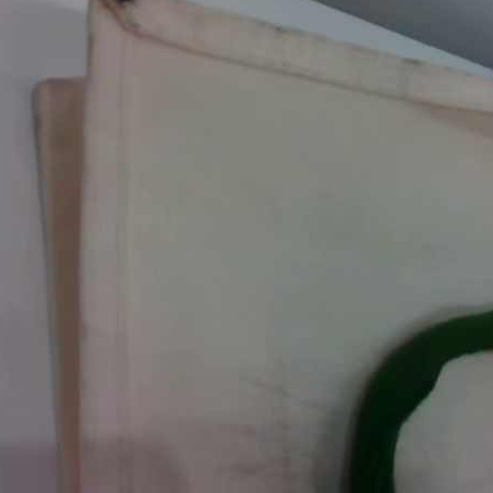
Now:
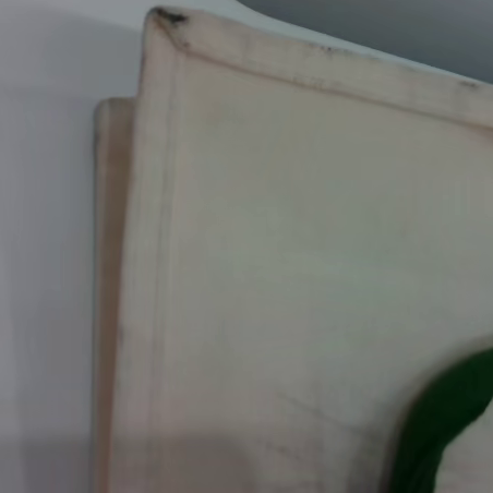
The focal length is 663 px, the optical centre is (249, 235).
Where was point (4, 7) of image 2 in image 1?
out of view
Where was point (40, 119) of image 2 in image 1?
out of view
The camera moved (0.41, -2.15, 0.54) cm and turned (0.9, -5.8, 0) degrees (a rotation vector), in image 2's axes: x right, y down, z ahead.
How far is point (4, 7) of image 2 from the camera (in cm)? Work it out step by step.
Match in image 1: out of view, so can't triangulate
Depth ≈ 29.0 cm
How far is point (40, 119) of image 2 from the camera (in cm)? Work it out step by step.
Match in image 1: out of view, so can't triangulate
Depth ≈ 27.2 cm
